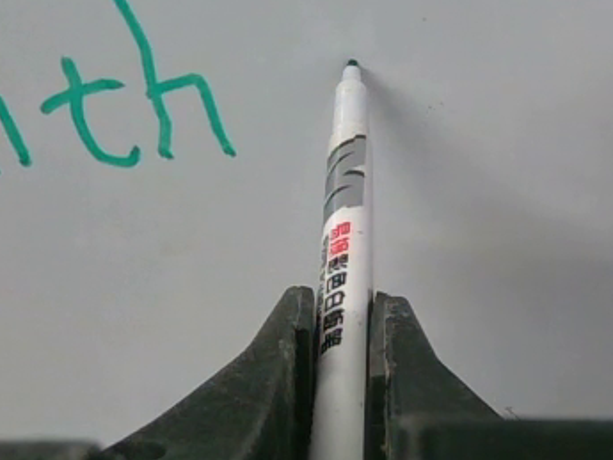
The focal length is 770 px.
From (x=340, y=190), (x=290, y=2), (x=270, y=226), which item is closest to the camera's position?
(x=340, y=190)

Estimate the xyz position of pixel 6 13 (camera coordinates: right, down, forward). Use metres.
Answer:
(-0.071, -0.052, 0.191)

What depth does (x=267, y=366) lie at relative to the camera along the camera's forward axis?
10.9cm

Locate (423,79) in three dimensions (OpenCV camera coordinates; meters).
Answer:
(0.032, -0.040, 0.203)

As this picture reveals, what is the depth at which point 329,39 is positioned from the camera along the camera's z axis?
196 millimetres

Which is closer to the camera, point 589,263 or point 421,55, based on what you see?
point 421,55

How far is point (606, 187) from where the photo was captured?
22.3 centimetres

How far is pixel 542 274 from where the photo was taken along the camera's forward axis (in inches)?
9.49

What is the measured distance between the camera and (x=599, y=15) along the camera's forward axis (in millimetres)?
193

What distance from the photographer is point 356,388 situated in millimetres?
116

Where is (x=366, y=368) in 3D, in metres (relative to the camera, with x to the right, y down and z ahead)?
(0.010, 0.022, 0.120)

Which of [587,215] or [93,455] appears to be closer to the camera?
[93,455]

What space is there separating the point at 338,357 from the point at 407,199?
0.11 meters

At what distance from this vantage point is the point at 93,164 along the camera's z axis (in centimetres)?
21.4

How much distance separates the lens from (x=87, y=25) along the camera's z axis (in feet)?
0.63

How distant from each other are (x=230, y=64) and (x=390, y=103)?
0.04 m

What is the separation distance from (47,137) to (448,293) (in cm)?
12.6

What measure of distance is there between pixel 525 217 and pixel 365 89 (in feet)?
0.23

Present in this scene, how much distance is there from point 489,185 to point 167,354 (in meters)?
0.12

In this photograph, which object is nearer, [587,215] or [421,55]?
[421,55]

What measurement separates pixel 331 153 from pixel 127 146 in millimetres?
69

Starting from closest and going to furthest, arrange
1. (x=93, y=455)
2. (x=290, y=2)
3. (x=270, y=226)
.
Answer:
(x=93, y=455) < (x=290, y=2) < (x=270, y=226)

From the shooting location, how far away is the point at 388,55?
199mm
